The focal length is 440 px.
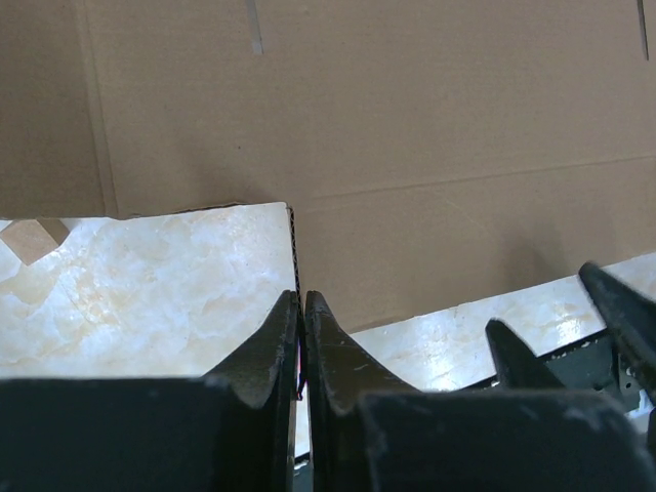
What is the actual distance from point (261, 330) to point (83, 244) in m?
0.231

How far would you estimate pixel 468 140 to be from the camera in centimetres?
19.1

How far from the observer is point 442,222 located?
7.60 inches

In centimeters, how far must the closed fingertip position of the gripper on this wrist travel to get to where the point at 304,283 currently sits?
3.2

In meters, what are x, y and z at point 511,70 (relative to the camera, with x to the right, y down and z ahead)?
(0.081, -0.077, 0.199)

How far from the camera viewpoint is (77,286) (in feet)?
0.967

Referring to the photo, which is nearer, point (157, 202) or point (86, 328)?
point (157, 202)

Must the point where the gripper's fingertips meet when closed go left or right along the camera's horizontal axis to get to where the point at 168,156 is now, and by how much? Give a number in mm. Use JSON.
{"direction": "left", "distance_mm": 50}

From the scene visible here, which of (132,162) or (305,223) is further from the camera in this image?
(305,223)

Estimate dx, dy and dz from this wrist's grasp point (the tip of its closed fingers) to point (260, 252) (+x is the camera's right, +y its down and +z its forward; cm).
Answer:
(-4.1, -1.4, 17.3)

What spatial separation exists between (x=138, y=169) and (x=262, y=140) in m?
0.047

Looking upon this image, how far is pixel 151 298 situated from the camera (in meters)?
0.312

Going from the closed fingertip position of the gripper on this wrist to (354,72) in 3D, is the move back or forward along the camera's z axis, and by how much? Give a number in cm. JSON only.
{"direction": "forward", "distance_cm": 2.5}

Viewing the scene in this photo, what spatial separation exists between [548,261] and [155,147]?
17.6 centimetres

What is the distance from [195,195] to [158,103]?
3.5 centimetres

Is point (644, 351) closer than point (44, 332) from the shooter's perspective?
Yes

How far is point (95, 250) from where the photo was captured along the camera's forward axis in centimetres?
28.9

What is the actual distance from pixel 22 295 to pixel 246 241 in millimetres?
157

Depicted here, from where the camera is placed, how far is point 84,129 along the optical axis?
0.493 feet

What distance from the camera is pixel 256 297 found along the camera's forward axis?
33.4 centimetres

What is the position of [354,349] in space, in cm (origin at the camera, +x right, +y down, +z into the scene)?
(0.5, 2.2, 9.7)

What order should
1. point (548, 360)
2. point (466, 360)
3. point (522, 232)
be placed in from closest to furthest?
point (522, 232)
point (466, 360)
point (548, 360)

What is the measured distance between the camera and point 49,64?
0.144 m

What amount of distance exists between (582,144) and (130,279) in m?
0.282

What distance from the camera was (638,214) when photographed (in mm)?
221

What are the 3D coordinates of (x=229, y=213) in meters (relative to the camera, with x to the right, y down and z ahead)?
(-0.069, -0.022, 0.305)

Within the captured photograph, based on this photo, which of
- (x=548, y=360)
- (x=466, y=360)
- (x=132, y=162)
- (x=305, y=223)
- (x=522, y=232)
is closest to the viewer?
(x=132, y=162)
